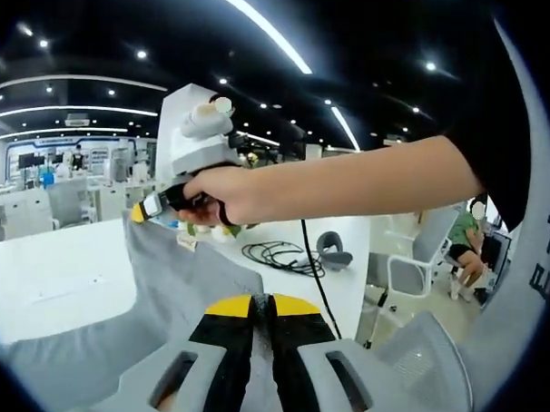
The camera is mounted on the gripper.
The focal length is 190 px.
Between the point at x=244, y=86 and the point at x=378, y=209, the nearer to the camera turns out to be the point at x=378, y=209.
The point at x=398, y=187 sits 120 millimetres from the camera.
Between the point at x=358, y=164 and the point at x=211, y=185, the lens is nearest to the point at x=358, y=164.
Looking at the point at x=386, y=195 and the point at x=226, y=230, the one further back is the point at x=226, y=230.
